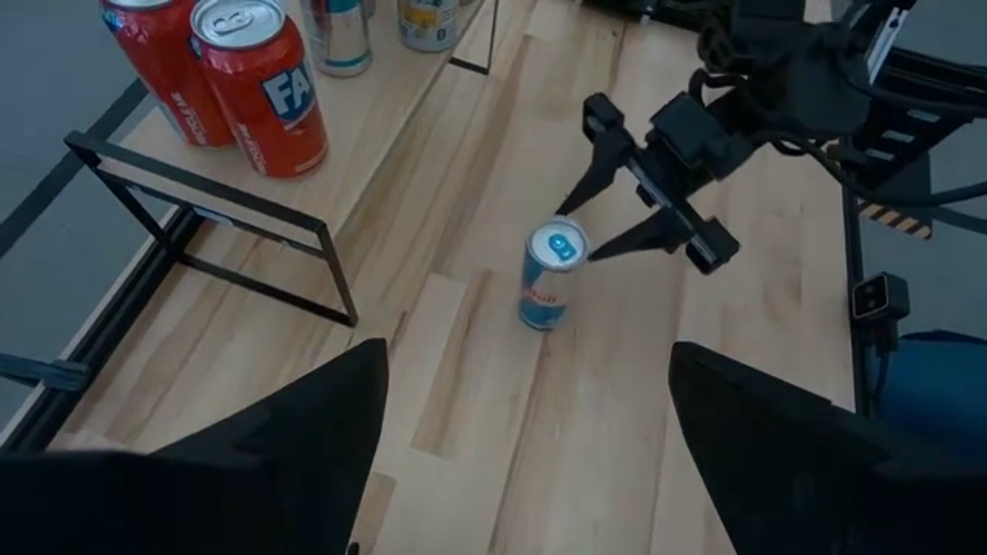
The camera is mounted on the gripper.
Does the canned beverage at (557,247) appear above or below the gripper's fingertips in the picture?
above
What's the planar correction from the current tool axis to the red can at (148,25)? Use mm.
left: 223 millimetres and up: 100 millimetres
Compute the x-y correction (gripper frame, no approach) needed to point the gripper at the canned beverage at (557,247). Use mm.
right: 39 millimetres and down: 58 millimetres
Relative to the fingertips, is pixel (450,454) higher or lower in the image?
lower
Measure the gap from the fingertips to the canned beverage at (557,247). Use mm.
about 308 millimetres
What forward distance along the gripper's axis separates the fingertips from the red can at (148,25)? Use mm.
about 239 millimetres
